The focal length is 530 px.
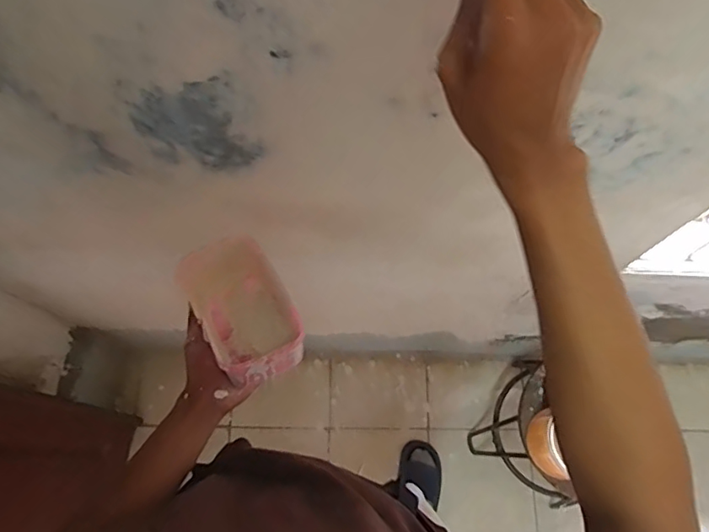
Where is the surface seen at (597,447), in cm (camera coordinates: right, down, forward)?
(14.8, 11.1, 32.4)

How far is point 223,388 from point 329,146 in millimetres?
316

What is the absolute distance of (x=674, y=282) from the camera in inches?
39.58

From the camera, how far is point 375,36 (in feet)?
1.437

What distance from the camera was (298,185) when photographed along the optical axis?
707 millimetres

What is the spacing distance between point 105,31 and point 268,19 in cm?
14.0

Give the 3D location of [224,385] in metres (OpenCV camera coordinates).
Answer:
(-0.158, 0.146, 0.644)

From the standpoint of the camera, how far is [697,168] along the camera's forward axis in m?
0.615

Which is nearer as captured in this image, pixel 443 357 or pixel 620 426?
pixel 620 426

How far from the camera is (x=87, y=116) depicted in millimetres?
550

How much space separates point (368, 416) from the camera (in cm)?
159.6

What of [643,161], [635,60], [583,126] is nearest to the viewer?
[635,60]

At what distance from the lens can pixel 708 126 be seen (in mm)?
545

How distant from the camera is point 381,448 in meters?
1.572

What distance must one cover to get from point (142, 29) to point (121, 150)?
0.661 ft

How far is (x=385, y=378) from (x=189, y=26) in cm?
132.8

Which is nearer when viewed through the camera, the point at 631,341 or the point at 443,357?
the point at 631,341

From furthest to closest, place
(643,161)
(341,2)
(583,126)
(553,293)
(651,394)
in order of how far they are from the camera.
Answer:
(643,161) > (583,126) > (341,2) > (553,293) > (651,394)

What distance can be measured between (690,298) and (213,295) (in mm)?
957

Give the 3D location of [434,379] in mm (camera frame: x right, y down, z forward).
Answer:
(244, 347, 1615)

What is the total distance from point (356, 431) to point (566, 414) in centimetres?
130.8

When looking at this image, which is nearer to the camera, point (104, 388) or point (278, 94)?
point (278, 94)

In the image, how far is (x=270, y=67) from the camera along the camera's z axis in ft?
1.567
